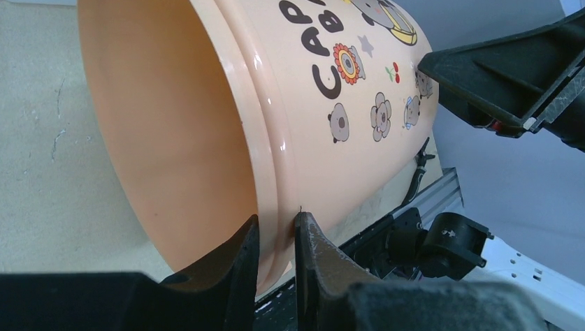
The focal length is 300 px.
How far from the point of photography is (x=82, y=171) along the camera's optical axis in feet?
0.898

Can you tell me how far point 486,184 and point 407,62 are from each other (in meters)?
0.567

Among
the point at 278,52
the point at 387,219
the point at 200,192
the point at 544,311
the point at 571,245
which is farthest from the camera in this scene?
the point at 571,245

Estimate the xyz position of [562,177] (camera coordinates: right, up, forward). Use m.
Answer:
(0.502, -0.021, 0.542)

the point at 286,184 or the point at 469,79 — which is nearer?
the point at 286,184

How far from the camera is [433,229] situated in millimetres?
433

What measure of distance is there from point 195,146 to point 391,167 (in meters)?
0.157

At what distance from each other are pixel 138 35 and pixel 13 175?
158 millimetres

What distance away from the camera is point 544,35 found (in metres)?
0.189

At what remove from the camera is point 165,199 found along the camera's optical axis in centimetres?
25.4

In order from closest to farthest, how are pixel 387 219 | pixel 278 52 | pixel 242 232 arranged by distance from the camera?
pixel 242 232 < pixel 278 52 < pixel 387 219

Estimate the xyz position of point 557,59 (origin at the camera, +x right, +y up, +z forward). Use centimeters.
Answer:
(17.2, 6.9, 19.0)

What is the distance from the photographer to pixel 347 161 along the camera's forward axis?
0.166m

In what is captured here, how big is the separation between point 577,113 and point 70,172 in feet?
1.351

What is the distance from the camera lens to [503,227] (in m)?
0.648

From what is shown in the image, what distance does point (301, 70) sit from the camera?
14.3 cm

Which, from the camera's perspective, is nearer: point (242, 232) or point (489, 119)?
point (242, 232)

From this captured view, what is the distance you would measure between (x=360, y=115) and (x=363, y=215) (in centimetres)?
35.1

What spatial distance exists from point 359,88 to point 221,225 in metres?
0.145

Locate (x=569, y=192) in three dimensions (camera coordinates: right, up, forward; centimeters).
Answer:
(51.3, -5.0, 54.1)

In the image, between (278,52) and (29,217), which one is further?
(29,217)

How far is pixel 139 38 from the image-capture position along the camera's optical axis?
21.5 centimetres

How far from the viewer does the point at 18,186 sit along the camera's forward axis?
24.7cm
